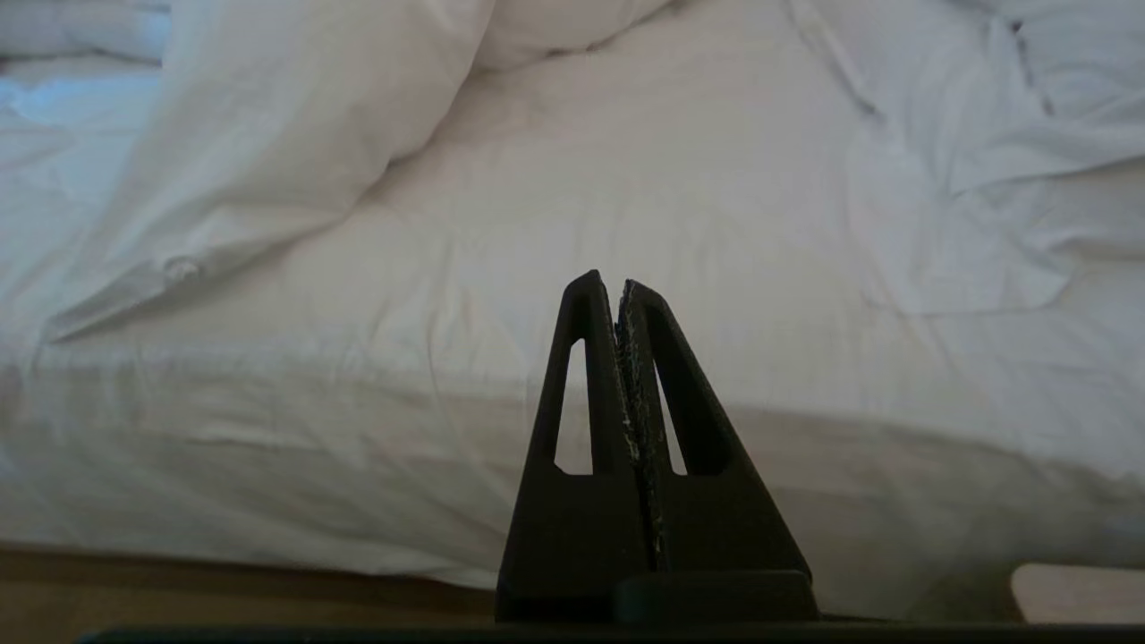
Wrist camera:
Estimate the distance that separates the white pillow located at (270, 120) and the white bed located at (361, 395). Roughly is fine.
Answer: 8 inches
